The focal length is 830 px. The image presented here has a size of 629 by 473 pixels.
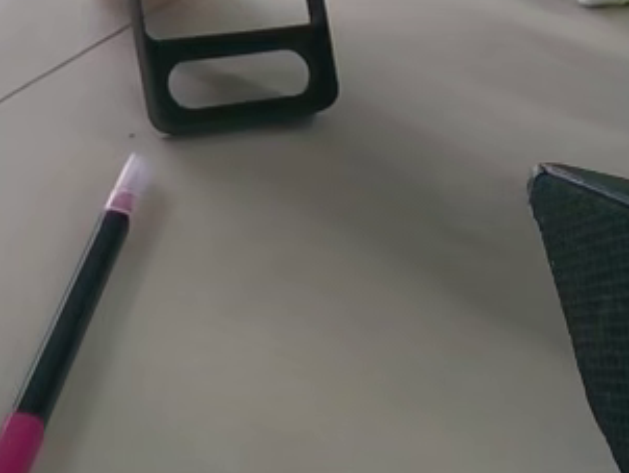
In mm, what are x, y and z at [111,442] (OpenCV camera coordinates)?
(-50, 51, 203)

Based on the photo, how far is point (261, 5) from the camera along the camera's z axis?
1.303ft

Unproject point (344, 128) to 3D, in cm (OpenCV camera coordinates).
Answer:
(1.1, -4.2, 32.3)

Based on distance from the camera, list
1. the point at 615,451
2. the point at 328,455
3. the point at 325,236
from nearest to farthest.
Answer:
the point at 615,451 < the point at 328,455 < the point at 325,236

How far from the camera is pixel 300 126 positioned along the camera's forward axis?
0.320 m

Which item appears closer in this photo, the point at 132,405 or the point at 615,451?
the point at 615,451

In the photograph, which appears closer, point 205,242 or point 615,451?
point 615,451

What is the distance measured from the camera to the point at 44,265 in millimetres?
244

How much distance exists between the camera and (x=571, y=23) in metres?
0.428

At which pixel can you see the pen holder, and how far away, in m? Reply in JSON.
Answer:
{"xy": [230, 46], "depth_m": 0.302}

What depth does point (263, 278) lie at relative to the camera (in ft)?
0.835

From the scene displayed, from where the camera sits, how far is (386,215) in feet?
0.937

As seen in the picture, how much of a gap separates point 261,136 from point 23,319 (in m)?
0.123

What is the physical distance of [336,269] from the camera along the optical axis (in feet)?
0.858

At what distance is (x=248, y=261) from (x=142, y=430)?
0.070 metres

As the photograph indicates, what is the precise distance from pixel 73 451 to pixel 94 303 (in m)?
0.046

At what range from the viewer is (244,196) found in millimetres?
283

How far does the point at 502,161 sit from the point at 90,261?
0.161m
